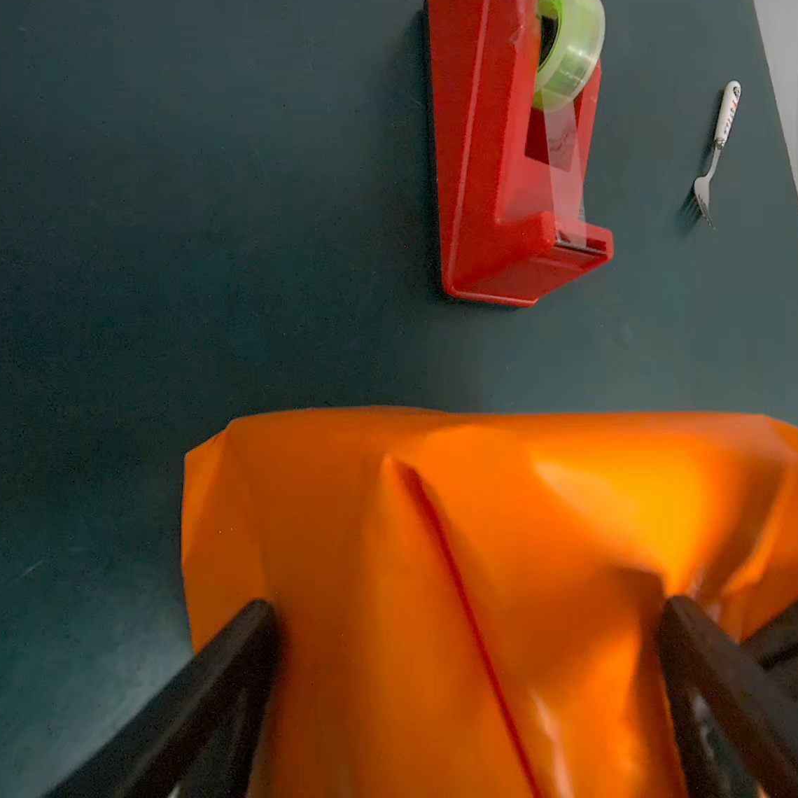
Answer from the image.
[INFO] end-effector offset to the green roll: 0.047 m to the right, 0.120 m up, 0.167 m forward
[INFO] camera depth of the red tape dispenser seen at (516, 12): 0.194 m
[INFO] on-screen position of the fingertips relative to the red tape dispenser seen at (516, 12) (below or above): Below
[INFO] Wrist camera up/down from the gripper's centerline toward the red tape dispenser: Up
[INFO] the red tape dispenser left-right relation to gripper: Right
